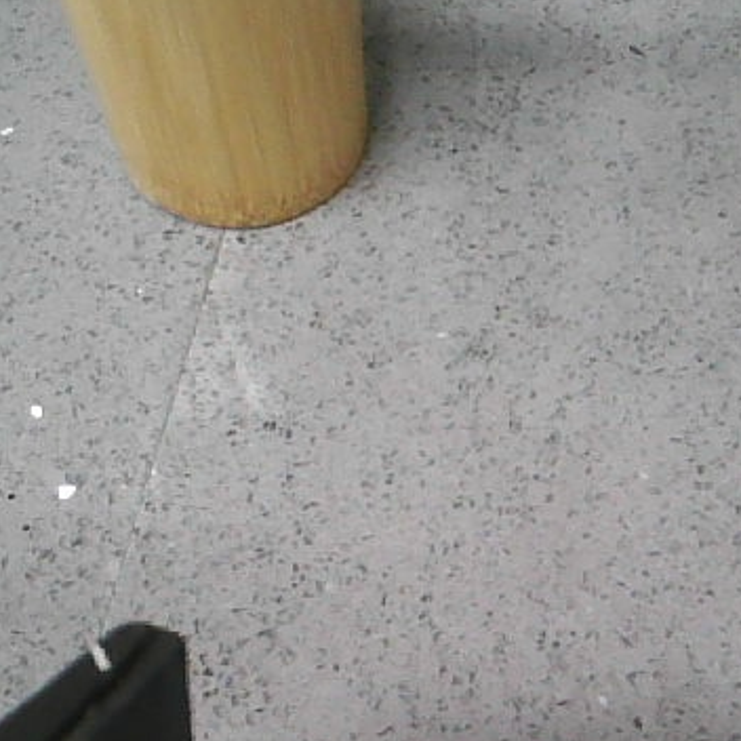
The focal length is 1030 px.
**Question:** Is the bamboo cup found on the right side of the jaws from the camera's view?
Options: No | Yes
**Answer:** No

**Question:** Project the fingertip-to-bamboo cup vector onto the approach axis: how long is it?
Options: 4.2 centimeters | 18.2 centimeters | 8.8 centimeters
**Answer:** 18.2 centimeters

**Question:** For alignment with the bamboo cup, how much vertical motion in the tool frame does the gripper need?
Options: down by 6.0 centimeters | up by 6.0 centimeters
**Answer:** up by 6.0 centimeters

